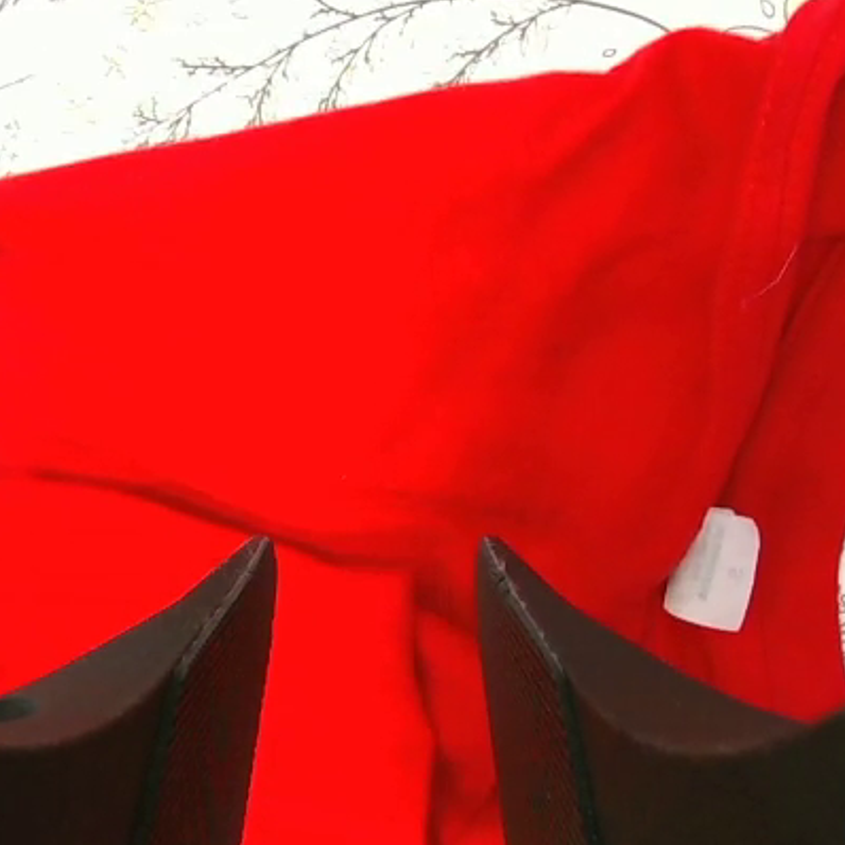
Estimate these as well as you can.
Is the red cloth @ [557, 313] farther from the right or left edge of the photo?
Left.
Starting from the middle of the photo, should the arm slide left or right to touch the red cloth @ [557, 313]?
Right.
